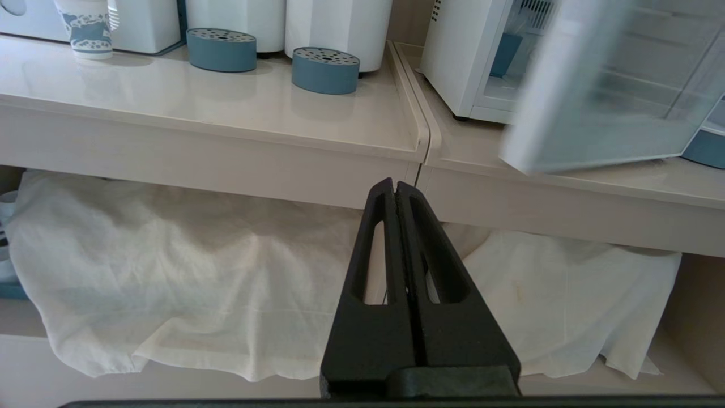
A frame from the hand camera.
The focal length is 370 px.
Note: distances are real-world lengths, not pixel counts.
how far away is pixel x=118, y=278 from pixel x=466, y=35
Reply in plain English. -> Measured point to point, pixel x=466, y=35 and pixel x=118, y=278 are 77.5 cm apart.
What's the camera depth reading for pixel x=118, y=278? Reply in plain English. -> Seen from the camera, pixel x=118, y=278 lies at a depth of 72.4 cm.
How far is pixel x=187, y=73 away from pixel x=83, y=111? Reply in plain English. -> The straight-line distance between pixel x=187, y=73 and pixel x=83, y=111 is 19.8 cm.
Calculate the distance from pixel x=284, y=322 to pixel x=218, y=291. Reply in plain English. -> Straight-line distance, pixel x=284, y=322 to pixel x=218, y=291: 14.4 cm.
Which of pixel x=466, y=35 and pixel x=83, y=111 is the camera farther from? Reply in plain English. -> Between pixel x=466, y=35 and pixel x=83, y=111, the object deeper in the scene is pixel x=466, y=35.
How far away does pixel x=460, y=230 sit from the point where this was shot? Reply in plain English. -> Pixel x=460, y=230 has a depth from the camera of 75.1 cm.
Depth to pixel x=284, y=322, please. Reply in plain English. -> The image puts pixel x=284, y=322 at a depth of 75.3 cm.
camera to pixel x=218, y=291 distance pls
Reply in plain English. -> Pixel x=218, y=291 is at a depth of 73.1 cm.
